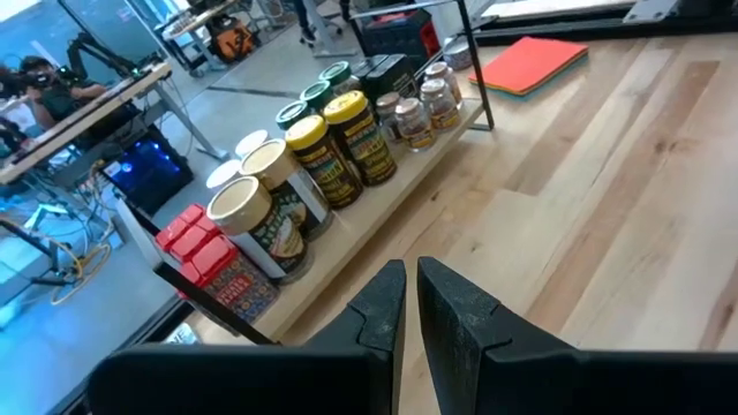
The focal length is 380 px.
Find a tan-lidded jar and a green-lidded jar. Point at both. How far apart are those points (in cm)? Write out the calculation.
Tan-lidded jar: pixel (245, 213), depth ≈ 34.6 cm
Green-lidded jar: pixel (295, 111), depth ≈ 45.9 cm
Gap across the image ≈ 12.8 cm
Depth gap = 45.9 − 34.6 = 11.3 cm
Total distance = √(gap across the image² + depth gap²) = √(12.8² + 11.3²) = 17.1 cm
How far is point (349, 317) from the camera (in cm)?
7.0
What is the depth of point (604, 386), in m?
0.035
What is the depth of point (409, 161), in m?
0.474
